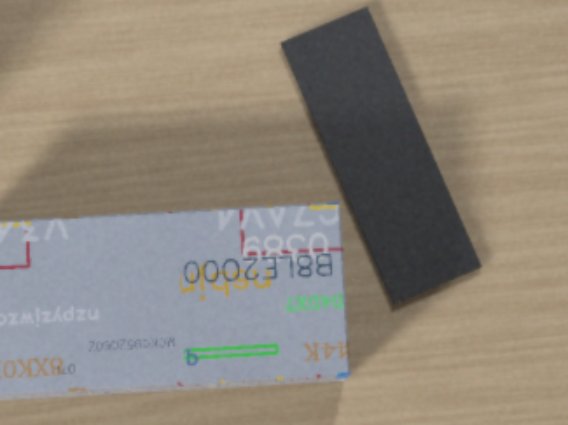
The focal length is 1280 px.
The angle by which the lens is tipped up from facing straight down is 10°.
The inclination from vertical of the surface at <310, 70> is 90°.
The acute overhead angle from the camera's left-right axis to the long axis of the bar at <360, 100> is 67°.
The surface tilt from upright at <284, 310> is 90°.
